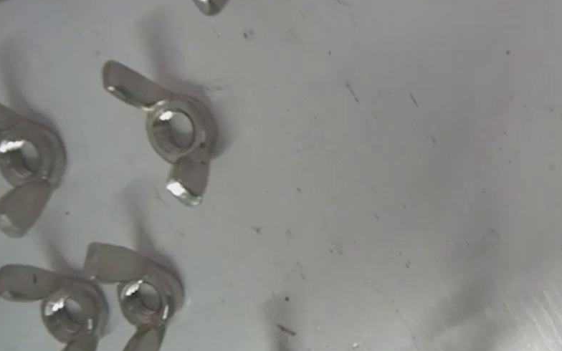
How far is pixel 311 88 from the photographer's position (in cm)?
11.4

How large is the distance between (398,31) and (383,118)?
0.019m

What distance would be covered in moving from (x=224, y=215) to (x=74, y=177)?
40mm

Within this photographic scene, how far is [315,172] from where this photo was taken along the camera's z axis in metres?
0.117

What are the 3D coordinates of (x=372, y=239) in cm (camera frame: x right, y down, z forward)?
(2.2, 1.4, 11.4)

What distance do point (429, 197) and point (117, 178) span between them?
0.257 ft

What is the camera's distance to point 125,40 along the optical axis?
128mm

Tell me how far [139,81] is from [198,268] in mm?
45

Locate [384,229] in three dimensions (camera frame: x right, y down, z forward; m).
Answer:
(0.025, 0.012, 0.113)

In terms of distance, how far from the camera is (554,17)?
0.304 feet

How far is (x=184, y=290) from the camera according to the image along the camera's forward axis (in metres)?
0.134

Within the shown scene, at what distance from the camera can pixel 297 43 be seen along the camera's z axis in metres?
0.114

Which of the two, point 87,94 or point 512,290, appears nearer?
point 512,290

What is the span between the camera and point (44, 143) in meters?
0.135

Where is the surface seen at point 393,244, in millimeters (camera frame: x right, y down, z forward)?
(27, 15, 113)

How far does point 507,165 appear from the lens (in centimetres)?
10.1

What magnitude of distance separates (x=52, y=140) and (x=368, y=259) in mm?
83

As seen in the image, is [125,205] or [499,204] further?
[125,205]

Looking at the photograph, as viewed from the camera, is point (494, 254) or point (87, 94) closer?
point (494, 254)

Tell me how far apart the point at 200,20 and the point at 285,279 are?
62mm

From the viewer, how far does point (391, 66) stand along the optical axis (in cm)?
10.7
